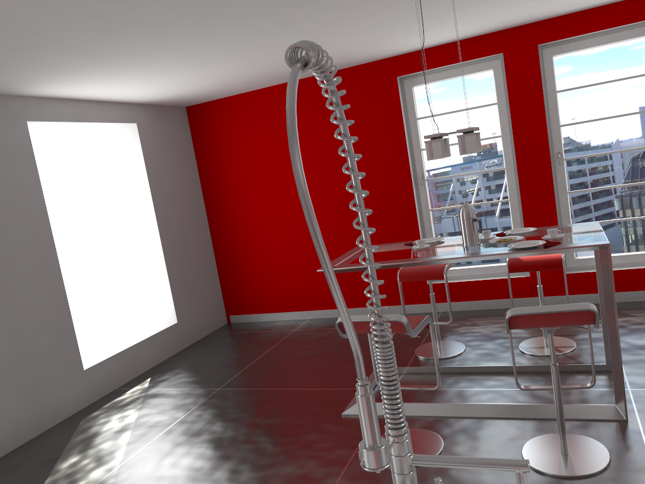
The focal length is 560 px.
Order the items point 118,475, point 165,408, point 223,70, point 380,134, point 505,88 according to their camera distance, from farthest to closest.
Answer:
point 380,134
point 505,88
point 223,70
point 165,408
point 118,475

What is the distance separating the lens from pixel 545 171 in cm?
514

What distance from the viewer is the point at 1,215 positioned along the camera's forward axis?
165 inches

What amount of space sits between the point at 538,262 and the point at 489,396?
1.08 metres

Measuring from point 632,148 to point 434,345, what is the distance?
10.2ft

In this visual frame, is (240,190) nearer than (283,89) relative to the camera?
No

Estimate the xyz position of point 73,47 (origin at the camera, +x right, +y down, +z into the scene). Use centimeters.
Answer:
(-151, -118, 338)

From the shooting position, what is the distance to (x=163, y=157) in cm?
600

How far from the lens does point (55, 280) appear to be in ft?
15.0

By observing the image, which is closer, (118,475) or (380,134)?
(118,475)

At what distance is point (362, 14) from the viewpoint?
374 centimetres

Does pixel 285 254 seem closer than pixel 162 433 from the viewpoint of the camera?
No

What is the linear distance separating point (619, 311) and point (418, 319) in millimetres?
2752

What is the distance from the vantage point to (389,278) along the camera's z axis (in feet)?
19.4

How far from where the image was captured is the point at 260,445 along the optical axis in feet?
11.5

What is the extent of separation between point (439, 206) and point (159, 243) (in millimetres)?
2916

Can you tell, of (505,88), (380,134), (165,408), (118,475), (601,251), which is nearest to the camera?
(601,251)

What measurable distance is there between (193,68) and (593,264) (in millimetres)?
3991

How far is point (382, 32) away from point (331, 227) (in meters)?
2.27

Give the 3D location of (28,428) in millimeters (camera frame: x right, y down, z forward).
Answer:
(-2219, 1403, 4209)

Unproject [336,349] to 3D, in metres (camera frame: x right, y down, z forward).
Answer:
(0.12, 0.98, 5.12)

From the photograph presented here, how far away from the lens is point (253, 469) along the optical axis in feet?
10.6

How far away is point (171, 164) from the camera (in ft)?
20.0
